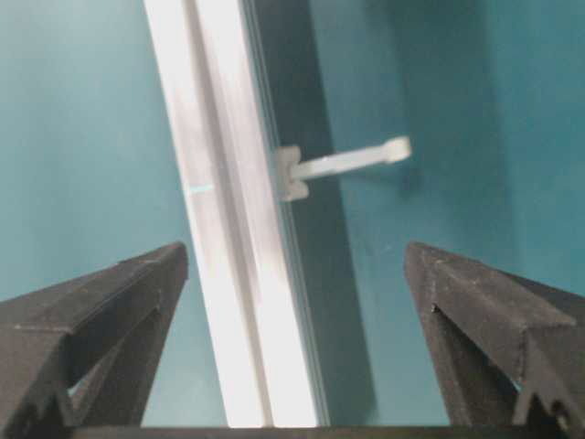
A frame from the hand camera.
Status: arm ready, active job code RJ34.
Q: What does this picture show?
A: Two dark gripper fingers reach in from the bottom corners towards a teal surface with long white strips and a small white handle-like piece sticking out to the right.
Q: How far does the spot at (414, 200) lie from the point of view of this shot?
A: 23.5cm.
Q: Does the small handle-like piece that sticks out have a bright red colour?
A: No, the small handle-like piece is white.
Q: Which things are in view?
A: Long white strips, a small white handle-like piece, a teal surface and two dark gripper fingers.
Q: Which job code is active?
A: RJ34
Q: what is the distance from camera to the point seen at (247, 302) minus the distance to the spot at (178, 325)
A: -6.1cm.
